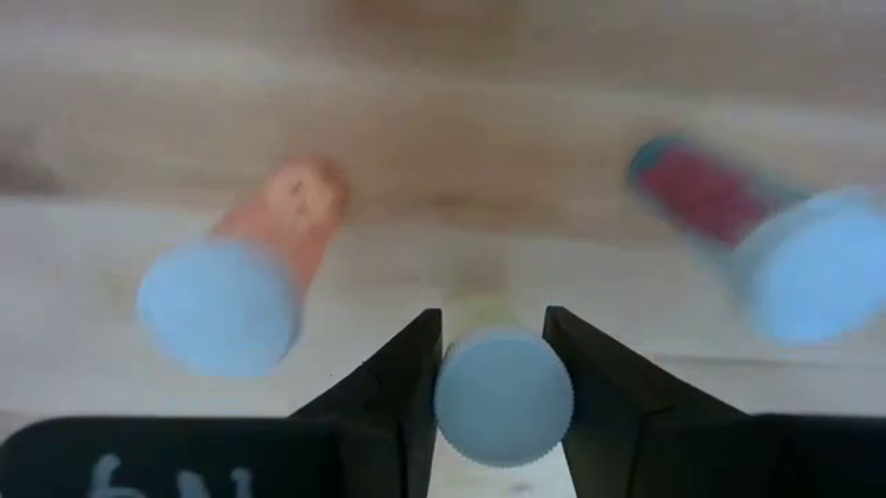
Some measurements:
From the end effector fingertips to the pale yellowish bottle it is 3.1 cm.
